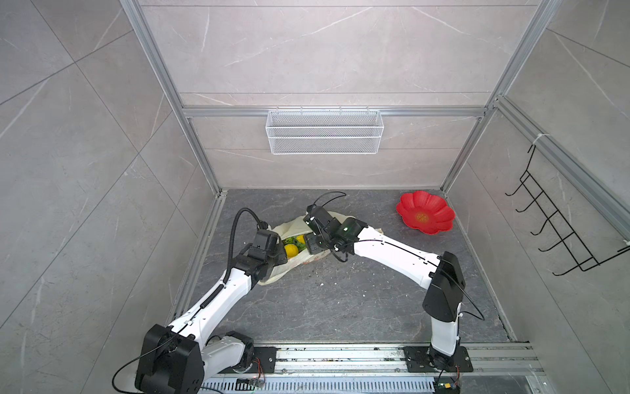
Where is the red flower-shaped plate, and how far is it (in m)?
(423, 210), 1.145 m
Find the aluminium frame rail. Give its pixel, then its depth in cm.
(153, 49), 76.6 cm
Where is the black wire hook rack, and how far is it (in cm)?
(549, 212), 72.2 cm
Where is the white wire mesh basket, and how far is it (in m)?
(286, 135), 0.955 m
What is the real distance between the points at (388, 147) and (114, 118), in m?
0.973
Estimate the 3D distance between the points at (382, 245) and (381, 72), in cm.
63.9
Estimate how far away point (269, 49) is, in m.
0.782
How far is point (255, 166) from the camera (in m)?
1.161
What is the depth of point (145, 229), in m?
0.774
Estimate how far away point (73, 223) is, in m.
0.545
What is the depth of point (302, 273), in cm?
93.9
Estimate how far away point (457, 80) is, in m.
0.871
